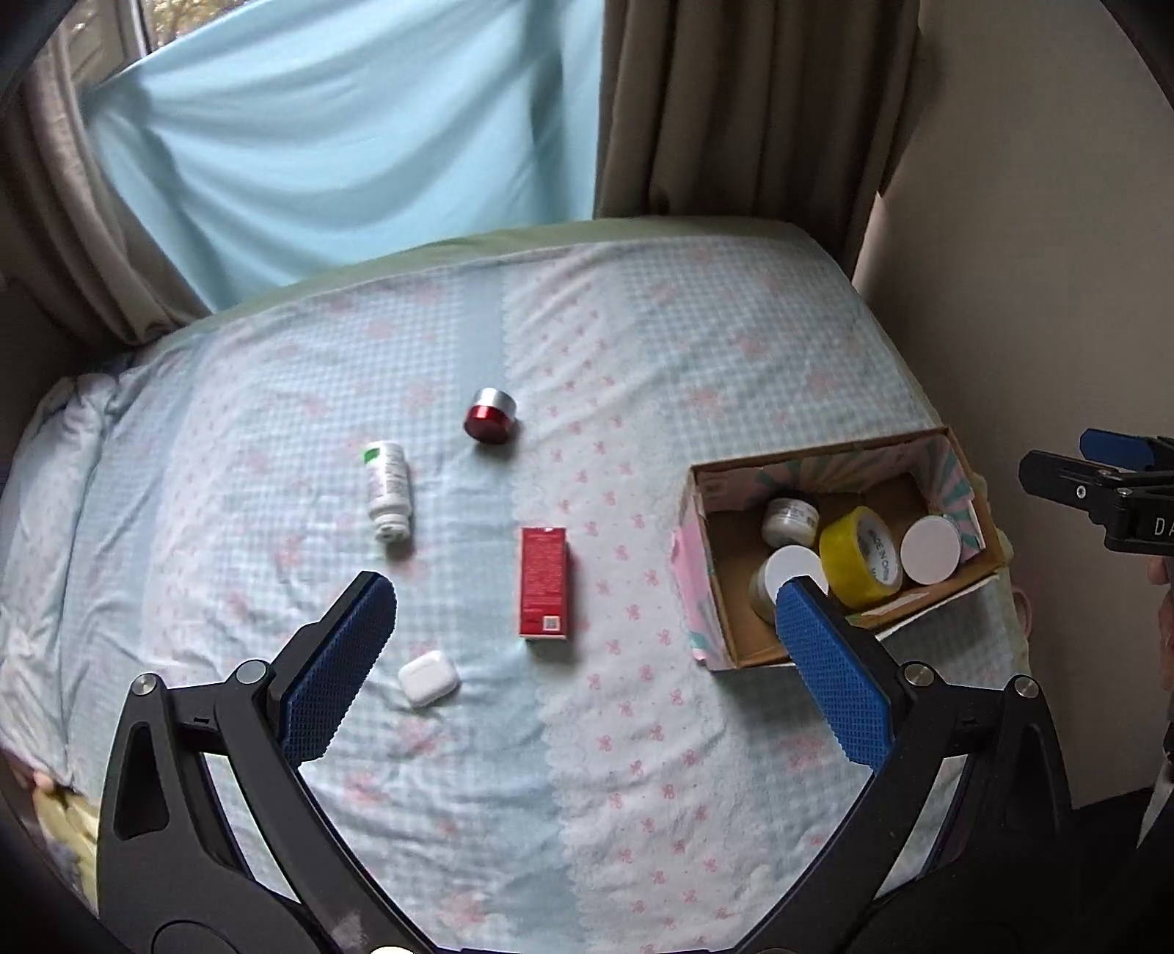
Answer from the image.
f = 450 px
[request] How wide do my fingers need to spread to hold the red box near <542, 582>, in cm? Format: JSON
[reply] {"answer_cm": 4.7}
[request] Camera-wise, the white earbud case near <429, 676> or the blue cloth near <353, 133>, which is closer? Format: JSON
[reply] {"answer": "white earbud case"}
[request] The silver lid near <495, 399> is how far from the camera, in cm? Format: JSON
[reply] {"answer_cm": 51.2}
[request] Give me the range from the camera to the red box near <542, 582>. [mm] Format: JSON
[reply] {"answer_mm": 406}
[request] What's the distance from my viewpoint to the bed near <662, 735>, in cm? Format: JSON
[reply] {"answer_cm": 35.8}
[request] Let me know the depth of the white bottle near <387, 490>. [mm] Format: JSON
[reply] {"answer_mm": 463}
